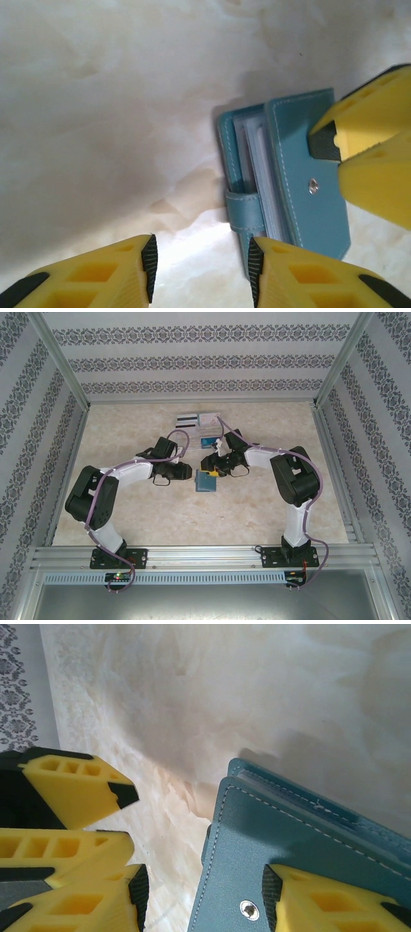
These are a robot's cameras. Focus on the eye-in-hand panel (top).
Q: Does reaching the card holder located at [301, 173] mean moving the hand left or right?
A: right
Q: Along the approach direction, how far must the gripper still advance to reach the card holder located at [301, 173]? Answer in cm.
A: 4.7 cm
